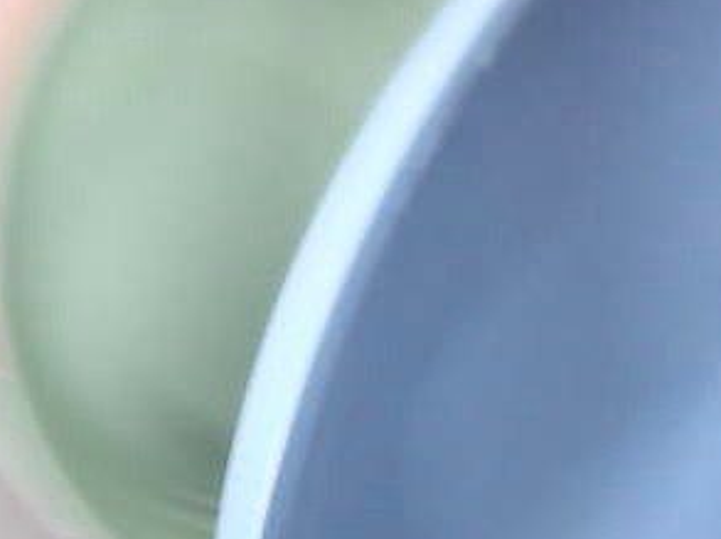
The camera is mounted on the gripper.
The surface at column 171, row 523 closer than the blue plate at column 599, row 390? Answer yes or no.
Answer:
no
